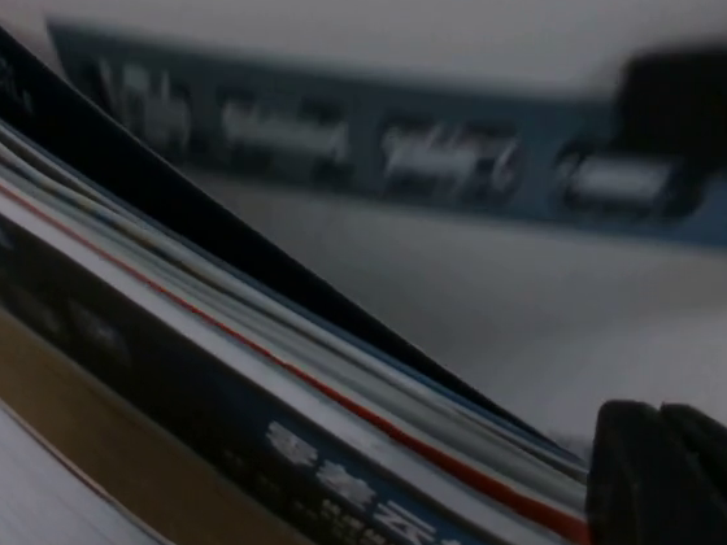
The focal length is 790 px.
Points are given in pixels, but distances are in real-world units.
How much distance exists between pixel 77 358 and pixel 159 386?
3.2 centimetres

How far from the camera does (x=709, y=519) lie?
0.083 metres

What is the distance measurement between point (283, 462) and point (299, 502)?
0.013 meters

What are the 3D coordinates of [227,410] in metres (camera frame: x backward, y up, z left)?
(-0.148, -0.026, 0.025)

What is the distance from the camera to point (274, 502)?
164 millimetres

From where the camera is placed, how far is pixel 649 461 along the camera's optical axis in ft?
0.315

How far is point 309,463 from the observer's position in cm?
14.2

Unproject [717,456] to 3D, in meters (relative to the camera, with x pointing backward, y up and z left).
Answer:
(-0.098, -0.022, -0.043)

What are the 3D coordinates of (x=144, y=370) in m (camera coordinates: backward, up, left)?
(-0.159, -0.020, 0.044)

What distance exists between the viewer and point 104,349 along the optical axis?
0.166m

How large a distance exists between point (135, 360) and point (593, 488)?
91 millimetres

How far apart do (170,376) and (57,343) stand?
0.044 m

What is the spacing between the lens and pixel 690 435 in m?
0.104

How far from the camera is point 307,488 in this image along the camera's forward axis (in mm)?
149

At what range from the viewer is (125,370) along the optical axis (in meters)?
0.166

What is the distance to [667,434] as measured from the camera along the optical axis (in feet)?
0.341

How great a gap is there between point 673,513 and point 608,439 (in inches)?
0.95

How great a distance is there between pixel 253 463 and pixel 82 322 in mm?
46
